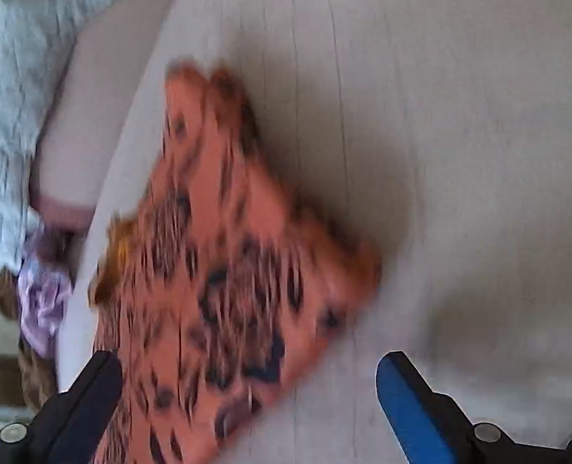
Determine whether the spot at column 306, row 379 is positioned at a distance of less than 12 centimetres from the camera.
no

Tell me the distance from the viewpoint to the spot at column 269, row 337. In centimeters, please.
15.0

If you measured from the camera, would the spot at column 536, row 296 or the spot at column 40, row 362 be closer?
spot at column 536, row 296

